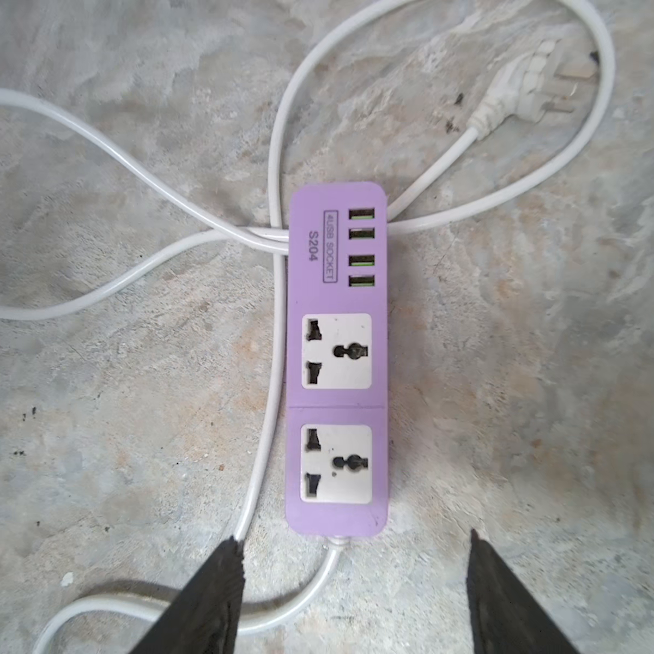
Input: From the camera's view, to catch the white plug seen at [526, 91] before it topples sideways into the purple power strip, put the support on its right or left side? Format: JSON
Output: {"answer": "left"}
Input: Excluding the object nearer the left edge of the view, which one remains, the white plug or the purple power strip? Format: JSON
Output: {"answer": "the white plug"}
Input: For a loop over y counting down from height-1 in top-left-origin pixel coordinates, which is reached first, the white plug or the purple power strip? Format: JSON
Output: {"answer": "the purple power strip"}
